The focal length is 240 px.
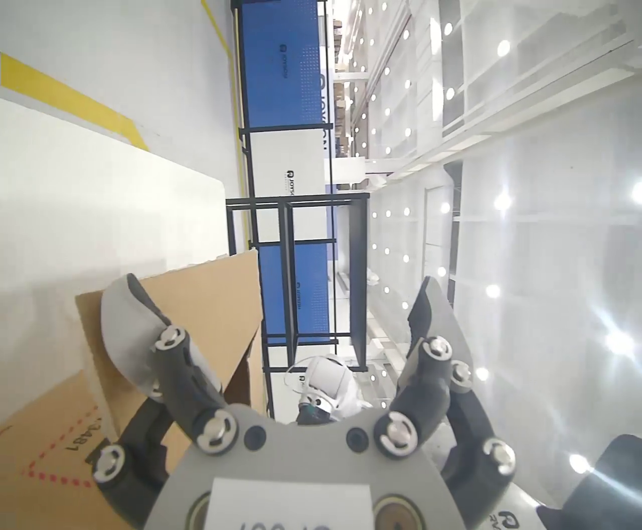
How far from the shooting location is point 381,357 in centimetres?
651.2

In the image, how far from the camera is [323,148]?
2918 millimetres

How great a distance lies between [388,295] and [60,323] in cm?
765.5

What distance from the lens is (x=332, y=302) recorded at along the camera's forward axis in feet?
10.97

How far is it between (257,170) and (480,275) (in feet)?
17.14

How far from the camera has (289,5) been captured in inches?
104.59

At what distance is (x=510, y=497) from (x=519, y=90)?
19.019 feet

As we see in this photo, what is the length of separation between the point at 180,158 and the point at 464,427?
200.2cm

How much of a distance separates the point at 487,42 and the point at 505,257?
399.7cm

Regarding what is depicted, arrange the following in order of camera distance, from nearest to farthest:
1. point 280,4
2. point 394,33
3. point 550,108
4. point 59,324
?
point 59,324, point 280,4, point 550,108, point 394,33

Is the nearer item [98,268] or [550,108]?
[98,268]

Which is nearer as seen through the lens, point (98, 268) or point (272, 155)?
point (98, 268)

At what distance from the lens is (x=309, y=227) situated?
3108 mm

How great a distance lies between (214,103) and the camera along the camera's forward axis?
7.265ft

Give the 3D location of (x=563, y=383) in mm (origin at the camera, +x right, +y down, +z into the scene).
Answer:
(4281, 1901, 3637)

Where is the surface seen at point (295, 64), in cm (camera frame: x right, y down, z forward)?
(-13.1, -244.1, 276.1)

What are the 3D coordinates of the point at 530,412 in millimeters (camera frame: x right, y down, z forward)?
(4171, 2653, 4123)

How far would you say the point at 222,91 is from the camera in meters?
2.39

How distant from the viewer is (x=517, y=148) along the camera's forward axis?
14.124 ft

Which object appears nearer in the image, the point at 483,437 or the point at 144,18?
the point at 483,437

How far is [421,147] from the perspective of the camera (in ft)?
18.18

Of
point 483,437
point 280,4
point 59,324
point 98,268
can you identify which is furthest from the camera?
point 280,4

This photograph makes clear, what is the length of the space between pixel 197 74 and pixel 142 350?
100.57 inches
